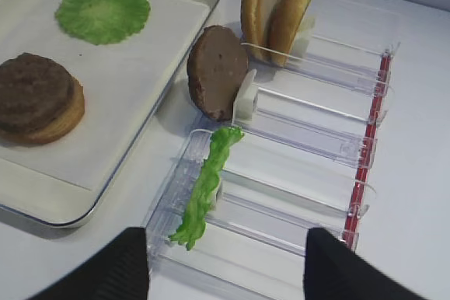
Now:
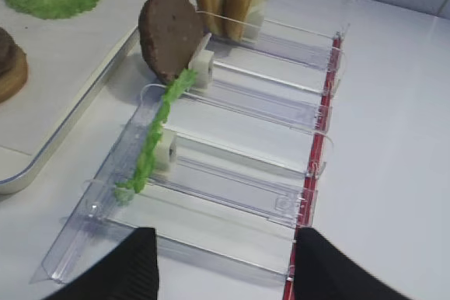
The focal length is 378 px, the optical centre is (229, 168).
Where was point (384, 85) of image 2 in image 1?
[433, 110]
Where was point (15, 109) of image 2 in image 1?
[75, 144]
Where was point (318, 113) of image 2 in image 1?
[362, 146]
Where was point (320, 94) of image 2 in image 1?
[365, 122]
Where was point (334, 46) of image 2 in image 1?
[382, 66]
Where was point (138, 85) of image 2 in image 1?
[185, 115]
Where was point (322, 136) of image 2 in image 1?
[365, 170]
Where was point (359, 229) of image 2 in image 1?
[399, 273]
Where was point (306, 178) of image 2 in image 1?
[348, 217]
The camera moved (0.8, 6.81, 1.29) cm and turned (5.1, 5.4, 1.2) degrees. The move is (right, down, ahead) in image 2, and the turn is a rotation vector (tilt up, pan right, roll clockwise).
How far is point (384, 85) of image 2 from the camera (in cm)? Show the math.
Same point in image 1: (433, 110)
Lens distortion: small
With the camera's turn undone = (433, 110) rotated by (-5.1, -5.4, -1.2) degrees = (387, 142)
Disparity in y = 142 - 85 = 57 px
Pixels from centre = 142 - 168 = -26 px
Depth = (focal length * move down - pixels from centre * move ahead) / disparity = (378 * 6.81 - (-26) * 1.29) / 57 = (2574.18 - (-33.54)) / 57 = 2607.72 / 57 = 45.7 cm
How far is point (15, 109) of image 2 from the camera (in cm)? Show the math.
Same point in image 1: (75, 144)
Lens distortion: small
With the camera's turn undone = (75, 144) rotated by (-5.1, -5.4, -1.2) degrees = (32, 181)
Disparity in y = 181 - 109 = 72 px
Pixels from centre = 181 - 168 = 13 px
Depth = (focal length * move down - pixels from centre * move ahead) / disparity = (378 * 6.81 - 13 * 1.29) / 72 = (2574.18 - 16.77) / 72 = 2557.41 / 72 = 35.5 cm
